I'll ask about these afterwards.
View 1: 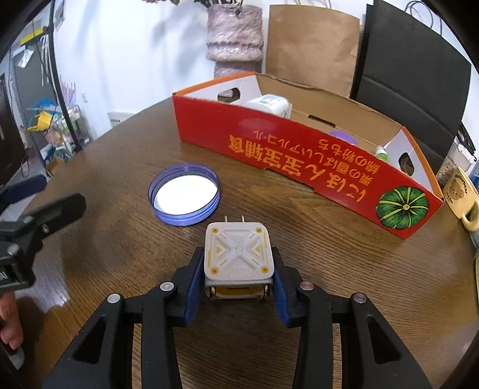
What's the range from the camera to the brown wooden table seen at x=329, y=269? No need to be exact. 0.13m
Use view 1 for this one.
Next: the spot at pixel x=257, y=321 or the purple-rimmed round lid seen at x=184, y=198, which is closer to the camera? The spot at pixel x=257, y=321
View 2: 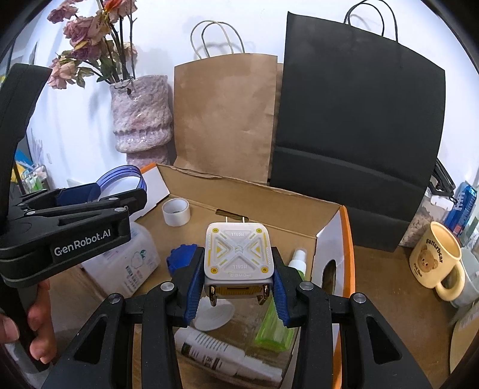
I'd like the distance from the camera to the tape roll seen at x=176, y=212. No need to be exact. 0.29m
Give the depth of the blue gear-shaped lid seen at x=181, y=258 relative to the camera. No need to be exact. 0.20m
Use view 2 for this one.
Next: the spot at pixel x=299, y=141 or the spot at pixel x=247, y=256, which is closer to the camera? The spot at pixel x=247, y=256
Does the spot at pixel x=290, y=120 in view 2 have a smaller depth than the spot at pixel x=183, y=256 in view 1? No
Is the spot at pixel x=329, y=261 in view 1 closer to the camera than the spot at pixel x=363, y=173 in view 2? Yes
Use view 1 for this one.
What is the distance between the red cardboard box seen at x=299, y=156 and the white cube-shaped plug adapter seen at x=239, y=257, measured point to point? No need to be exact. 0.11m
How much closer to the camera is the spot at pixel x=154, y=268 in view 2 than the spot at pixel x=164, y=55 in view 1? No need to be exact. 0.26m
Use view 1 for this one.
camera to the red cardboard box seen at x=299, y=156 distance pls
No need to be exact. 0.16m
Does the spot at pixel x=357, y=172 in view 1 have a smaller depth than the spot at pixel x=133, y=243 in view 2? Yes
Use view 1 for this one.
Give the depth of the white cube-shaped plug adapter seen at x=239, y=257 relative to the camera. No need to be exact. 0.10m
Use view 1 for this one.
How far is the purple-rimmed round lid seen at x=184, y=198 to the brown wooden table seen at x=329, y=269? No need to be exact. 0.14m
